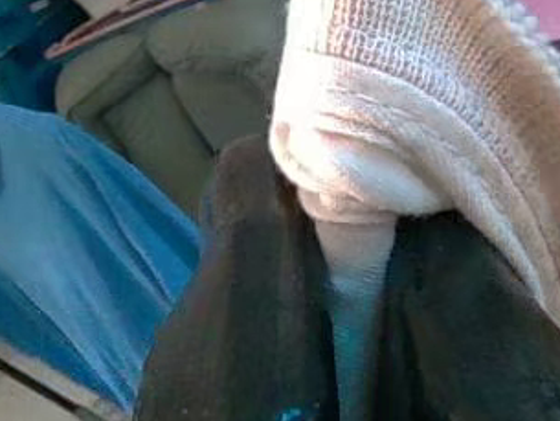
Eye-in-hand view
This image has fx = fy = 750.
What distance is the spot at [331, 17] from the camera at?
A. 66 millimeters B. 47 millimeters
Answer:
A
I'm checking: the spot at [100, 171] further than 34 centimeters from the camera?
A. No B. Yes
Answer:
B
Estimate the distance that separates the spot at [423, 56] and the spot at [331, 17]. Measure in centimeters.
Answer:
1.0 centimeters.
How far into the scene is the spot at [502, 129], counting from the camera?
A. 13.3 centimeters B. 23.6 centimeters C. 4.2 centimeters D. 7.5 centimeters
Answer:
D
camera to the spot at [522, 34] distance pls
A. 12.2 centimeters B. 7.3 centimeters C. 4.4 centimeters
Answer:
B
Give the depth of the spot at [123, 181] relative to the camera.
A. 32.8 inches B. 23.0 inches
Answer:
A
